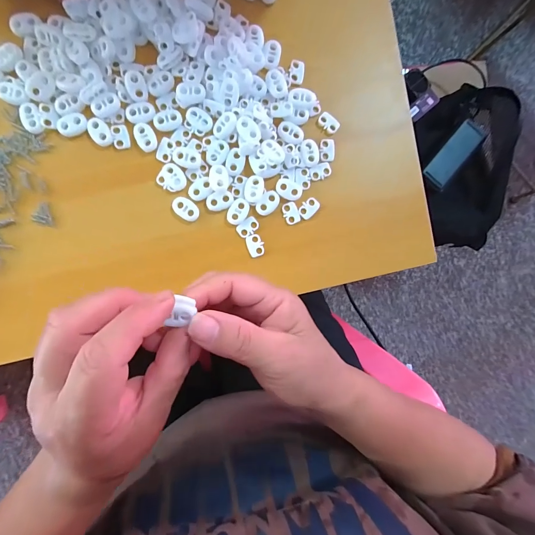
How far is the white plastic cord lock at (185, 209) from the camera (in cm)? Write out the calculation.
Opposite edges: (173, 199), (197, 218)
Real size ≈ 2.5 cm
Size in the image = √((197 − 173)² + (218 − 199)²) = 31 px
Focal length ≈ 300 px
Distance from the camera = focal length × real size ÷ size in the image = 300 × 2.5 ÷ 31 = 24.2 cm
